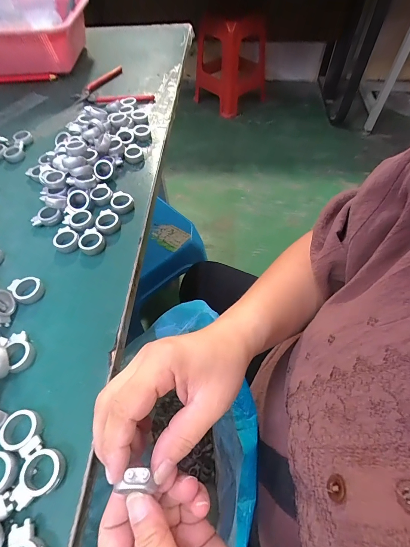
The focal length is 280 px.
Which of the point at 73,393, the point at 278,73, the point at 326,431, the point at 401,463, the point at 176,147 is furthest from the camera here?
the point at 278,73

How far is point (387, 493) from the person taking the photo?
0.479 feet

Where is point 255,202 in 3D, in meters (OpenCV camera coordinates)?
(0.243, -0.340, 1.357)

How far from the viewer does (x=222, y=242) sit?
123.4 centimetres

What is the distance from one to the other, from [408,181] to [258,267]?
98.6 cm

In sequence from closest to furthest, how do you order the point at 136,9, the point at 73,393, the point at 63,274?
1. the point at 73,393
2. the point at 63,274
3. the point at 136,9

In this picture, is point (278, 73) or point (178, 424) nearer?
point (178, 424)

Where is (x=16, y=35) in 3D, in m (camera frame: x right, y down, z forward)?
(-0.317, -0.400, 0.473)

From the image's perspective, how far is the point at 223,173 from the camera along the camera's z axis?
58.04 inches

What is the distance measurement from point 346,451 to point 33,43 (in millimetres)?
705

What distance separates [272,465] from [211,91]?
1870mm

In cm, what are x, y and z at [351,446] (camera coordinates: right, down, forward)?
(8.7, 10.2, 16.6)

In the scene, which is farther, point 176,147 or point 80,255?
point 176,147

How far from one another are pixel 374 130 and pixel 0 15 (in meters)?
1.977

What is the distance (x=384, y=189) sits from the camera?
21.2 centimetres

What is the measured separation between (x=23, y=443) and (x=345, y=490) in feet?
0.687

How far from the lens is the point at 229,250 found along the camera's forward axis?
121.5 centimetres

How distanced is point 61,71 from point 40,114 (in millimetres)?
136

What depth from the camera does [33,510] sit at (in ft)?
0.591

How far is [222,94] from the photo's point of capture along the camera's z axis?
5.343 feet

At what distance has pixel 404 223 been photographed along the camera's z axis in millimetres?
190

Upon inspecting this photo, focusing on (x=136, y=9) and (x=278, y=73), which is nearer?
(x=136, y=9)

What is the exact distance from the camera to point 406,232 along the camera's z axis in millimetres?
191
